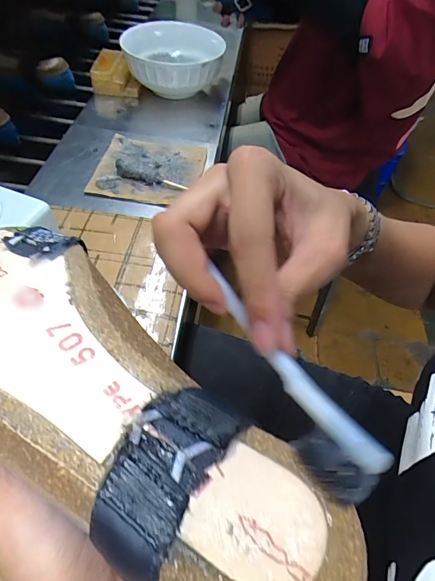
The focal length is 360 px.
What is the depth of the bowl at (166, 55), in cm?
65.5
